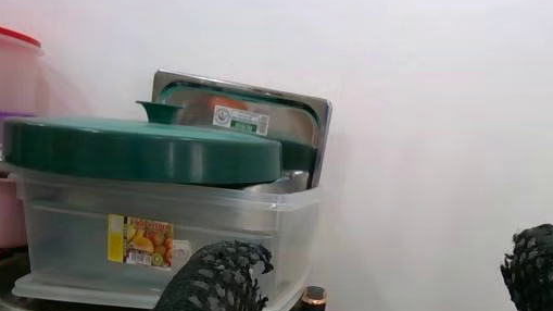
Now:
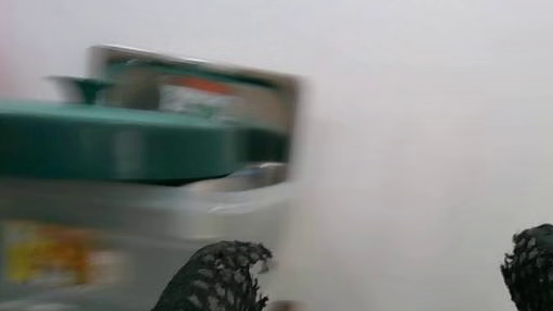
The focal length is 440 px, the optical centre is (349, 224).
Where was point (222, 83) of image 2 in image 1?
[262, 103]
